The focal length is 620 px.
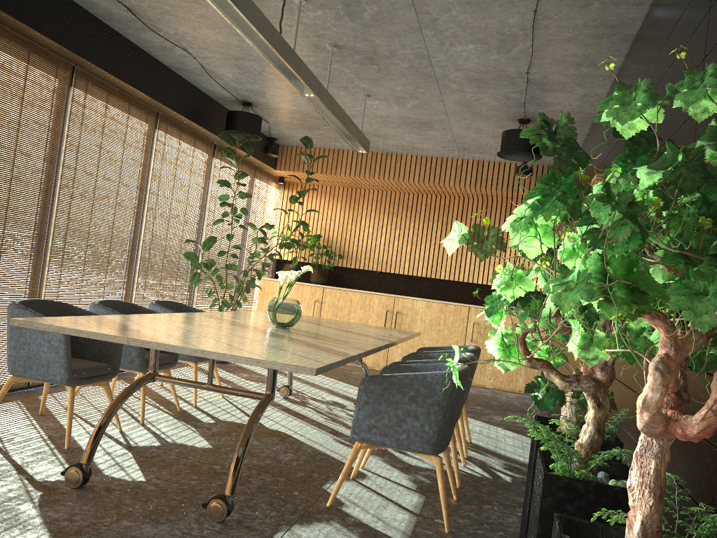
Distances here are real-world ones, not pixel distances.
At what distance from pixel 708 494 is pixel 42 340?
4044mm

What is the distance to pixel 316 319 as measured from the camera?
22.5 ft

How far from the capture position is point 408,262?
35.6 ft

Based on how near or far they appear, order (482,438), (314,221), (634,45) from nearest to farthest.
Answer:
1. (634,45)
2. (482,438)
3. (314,221)

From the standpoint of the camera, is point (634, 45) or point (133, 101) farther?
point (133, 101)

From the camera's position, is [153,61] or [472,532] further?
[153,61]

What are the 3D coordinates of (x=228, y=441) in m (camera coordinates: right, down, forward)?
(-1.03, 1.37, 4.92)

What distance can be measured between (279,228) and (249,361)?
27.7 ft

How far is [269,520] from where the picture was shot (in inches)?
136

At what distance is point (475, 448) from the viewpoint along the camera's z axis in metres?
5.74

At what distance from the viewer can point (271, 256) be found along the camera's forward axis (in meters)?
8.86

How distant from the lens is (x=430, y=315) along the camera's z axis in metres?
10.1

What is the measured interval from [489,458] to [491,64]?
3.52 m

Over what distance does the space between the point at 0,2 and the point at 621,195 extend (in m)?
5.08

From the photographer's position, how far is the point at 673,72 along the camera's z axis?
10.7ft

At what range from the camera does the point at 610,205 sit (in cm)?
116

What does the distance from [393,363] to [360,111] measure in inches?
161

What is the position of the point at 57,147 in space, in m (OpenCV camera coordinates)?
(-2.79, -1.13, 5.75)

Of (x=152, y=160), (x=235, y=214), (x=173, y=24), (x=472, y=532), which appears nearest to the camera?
(x=472, y=532)

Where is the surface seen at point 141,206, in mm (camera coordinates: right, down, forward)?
(-2503, -722, 7149)

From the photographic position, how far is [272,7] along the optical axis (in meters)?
5.01

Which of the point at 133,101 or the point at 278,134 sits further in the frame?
the point at 278,134

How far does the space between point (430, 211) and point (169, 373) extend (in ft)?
21.2
